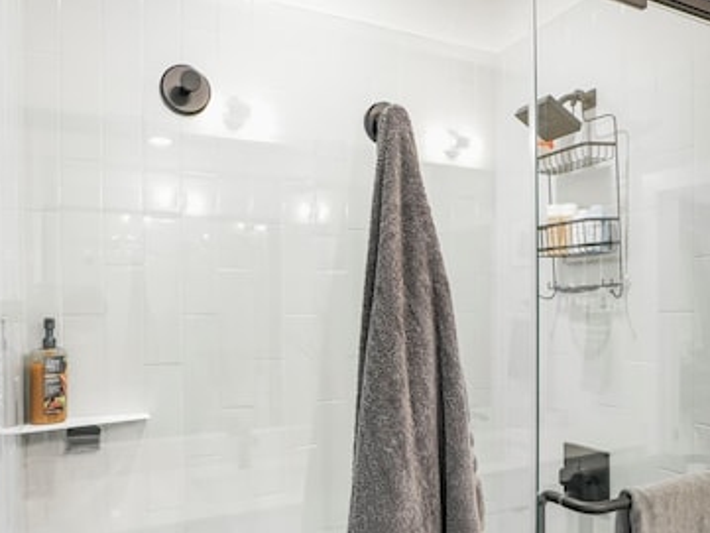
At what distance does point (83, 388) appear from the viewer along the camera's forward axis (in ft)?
3.13

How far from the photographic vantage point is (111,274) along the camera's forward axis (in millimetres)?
972

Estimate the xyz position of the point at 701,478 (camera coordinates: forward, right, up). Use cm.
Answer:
(101, 59, -37)

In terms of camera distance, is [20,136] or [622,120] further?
[622,120]

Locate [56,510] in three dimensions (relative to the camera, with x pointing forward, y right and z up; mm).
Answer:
(921, -477, -390)

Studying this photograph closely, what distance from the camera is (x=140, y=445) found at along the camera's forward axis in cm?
98

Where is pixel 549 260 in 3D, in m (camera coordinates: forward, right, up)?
(1.04, 0.33, 0.01)

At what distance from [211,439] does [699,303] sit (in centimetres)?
94

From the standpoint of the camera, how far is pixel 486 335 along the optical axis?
1022 mm

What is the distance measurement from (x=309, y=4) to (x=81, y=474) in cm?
88

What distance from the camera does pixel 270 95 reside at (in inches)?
42.2

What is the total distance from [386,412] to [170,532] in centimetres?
46

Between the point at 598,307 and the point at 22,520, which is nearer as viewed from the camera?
the point at 22,520

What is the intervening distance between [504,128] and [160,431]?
2.55 feet

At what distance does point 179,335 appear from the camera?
1009mm

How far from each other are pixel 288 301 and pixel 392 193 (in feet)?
0.92

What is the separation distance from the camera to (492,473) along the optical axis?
102 cm

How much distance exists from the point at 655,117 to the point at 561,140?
0.21m

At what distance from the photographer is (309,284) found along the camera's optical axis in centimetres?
106

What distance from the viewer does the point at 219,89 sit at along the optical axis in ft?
3.45
